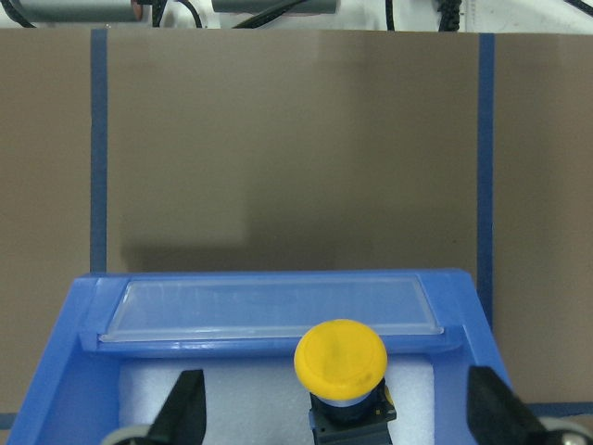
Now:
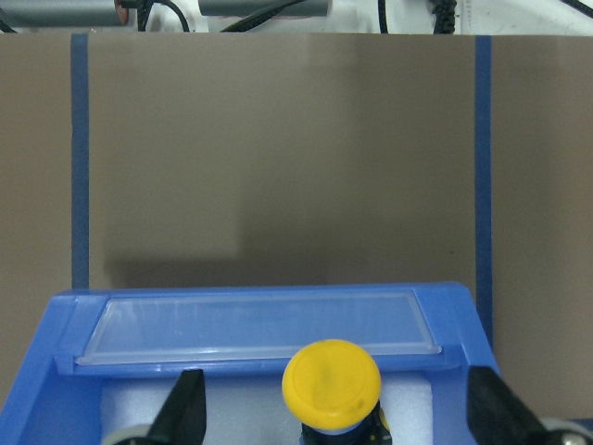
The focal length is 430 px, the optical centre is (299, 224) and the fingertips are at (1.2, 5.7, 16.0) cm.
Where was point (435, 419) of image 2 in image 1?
[436, 399]
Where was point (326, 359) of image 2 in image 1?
[336, 336]
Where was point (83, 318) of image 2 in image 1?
[105, 299]
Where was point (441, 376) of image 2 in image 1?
[443, 358]
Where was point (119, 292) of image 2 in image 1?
[139, 275]
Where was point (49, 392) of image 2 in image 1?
[74, 367]
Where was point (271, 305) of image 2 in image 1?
[283, 288]
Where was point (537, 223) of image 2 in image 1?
[537, 214]
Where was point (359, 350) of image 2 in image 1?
[366, 329]
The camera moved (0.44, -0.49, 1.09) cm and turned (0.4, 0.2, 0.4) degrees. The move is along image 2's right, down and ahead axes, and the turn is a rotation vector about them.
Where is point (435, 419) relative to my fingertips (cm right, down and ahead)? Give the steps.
Same point in image 1: (436, 399)
Lens distortion: small
With the camera's turn undone = (436, 399) rotated by (-0.4, -0.2, -0.4) degrees = (436, 401)
Parallax in y = 401 − 419 = -18 px
Pixels from centre = 401 − 224 = 177 px
Depth = (focal length × move down − pixels from centre × move ahead) ÷ parallax = (430 × (-0.49) − 177 × 1.09) ÷ (-18) = (-210.7 − 192.93) ÷ (-18) = -403.63 ÷ (-18) = 22.4 cm
Right of the camera = (x − centre x) × depth ÷ focal length = (435 − 299) × 22.4 ÷ 430 = 7.1 cm
Down from the camera = (y − centre y) × depth ÷ focal length = (419 − 224) × 22.4 ÷ 430 = 10.2 cm
Offset = (right, down, depth) − fingertips = (7.1, 10.2, 22.4) − (1.2, 5.7, 16.0) = (5.9, 4.5, 6.4) cm
Between the fingers? no
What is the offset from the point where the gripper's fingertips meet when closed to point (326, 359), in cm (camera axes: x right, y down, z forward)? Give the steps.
Same point in image 1: (336, 336)
Lens distortion: small
With the camera's turn undone = (336, 336) rotated by (-0.4, -0.2, -0.4) degrees = (335, 339)
Parallax in y = 339 − 359 = -20 px
Pixels from centre = 339 − 224 = 115 px
Depth = (focal length × move down − pixels from centre × move ahead) ÷ parallax = (430 × (-0.49) − 115 × 1.09) ÷ (-20) = (-210.7 − 125.35) ÷ (-20) = -336.05 ÷ (-20) = 16.8 cm
Right of the camera = (x − centre x) × depth ÷ focal length = (326 − 299) × 16.8 ÷ 430 = 1.1 cm
Down from the camera = (y − centre y) × depth ÷ focal length = (359 − 224) × 16.8 ÷ 430 = 5.3 cm
Offset = (right, down, depth) − fingertips = (1.1, 5.3, 16.8) − (1.2, 5.7, 16.0) = (-0.1, -0.4, 0.8) cm
Between the fingers? maybe
